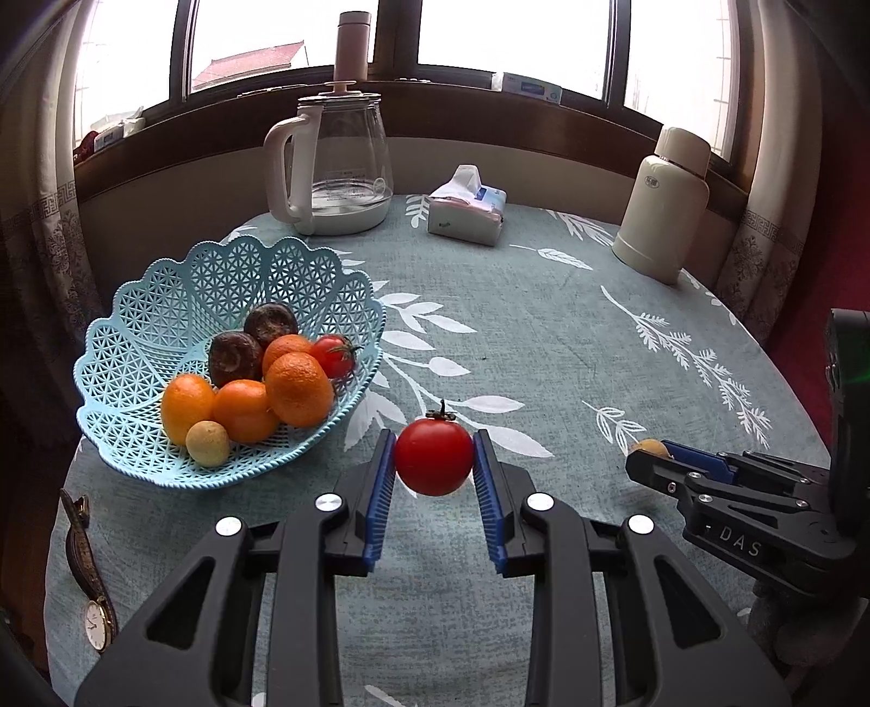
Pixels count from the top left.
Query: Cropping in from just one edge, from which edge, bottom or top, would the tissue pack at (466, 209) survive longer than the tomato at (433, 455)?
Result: bottom
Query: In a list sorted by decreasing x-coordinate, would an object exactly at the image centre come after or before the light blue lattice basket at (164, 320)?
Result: before
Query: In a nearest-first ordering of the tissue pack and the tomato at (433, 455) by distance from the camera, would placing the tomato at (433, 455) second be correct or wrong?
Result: wrong
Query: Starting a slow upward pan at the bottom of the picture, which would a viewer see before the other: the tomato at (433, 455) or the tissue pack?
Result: the tomato
